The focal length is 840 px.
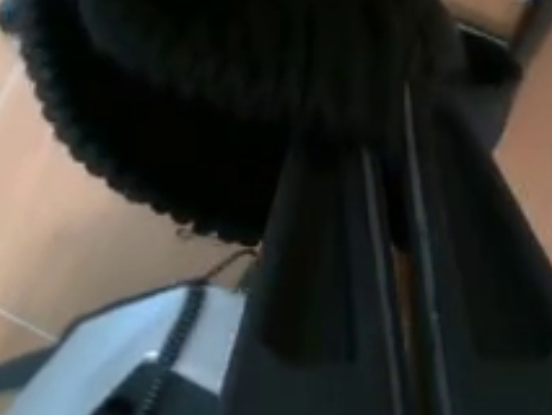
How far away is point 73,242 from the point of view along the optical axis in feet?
4.172

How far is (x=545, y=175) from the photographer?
120.1cm

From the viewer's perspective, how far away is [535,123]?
3.996ft

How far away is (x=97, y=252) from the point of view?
1.267 meters

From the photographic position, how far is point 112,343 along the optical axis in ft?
3.179

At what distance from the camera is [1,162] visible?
130.4 cm

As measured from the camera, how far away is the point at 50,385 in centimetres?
97.5

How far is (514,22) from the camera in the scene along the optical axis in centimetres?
124.3

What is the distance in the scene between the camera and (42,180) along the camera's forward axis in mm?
1293
